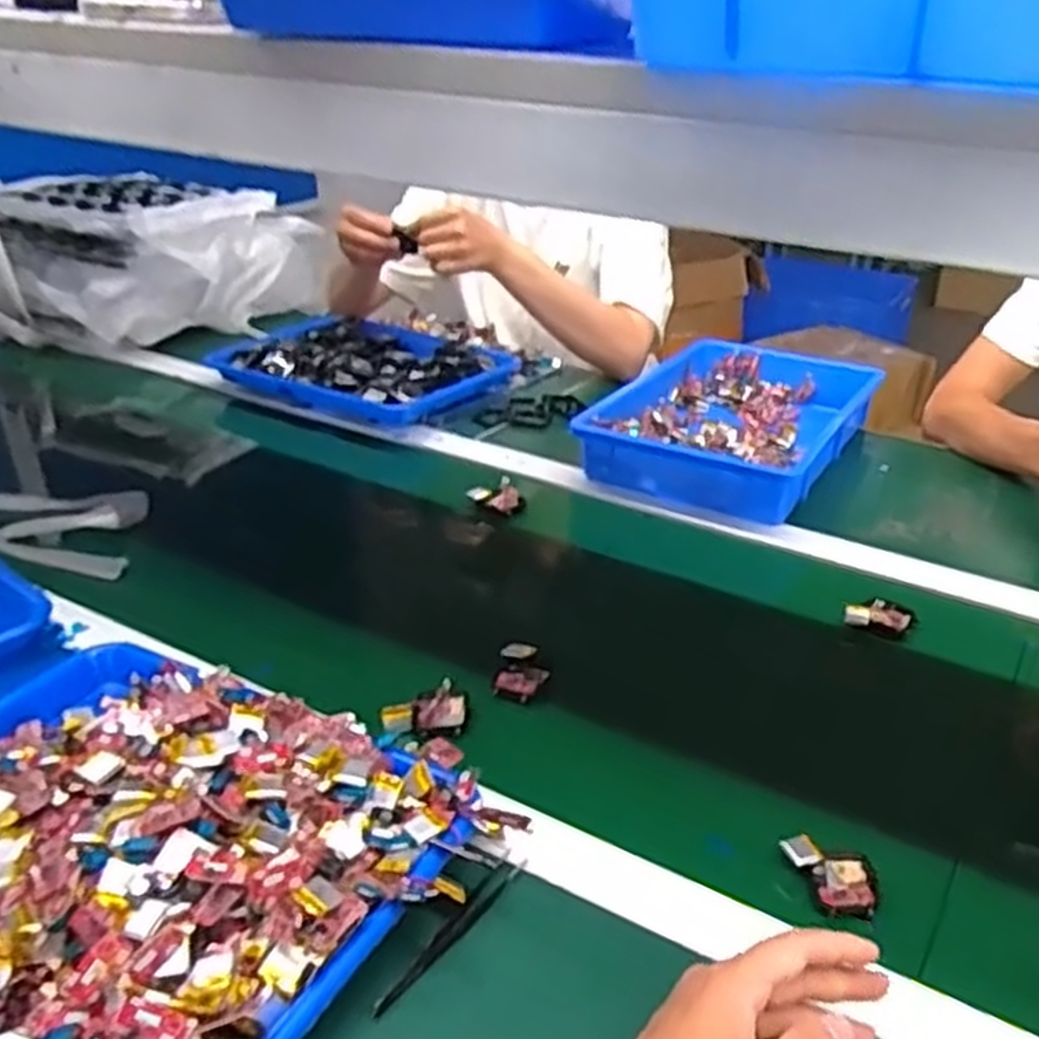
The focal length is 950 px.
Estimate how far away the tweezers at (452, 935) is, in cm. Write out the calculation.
Edge pixels: (496, 857), (376, 1019)
Actual size across the view ≈ 11.0 cm
Size in the image = √((496 − 376)² + (1019 − 857)²) = 202 px
Depth = focal length × actual size ÷ size in the image = 950 × 11.0 ÷ 202 = 51.7 cm
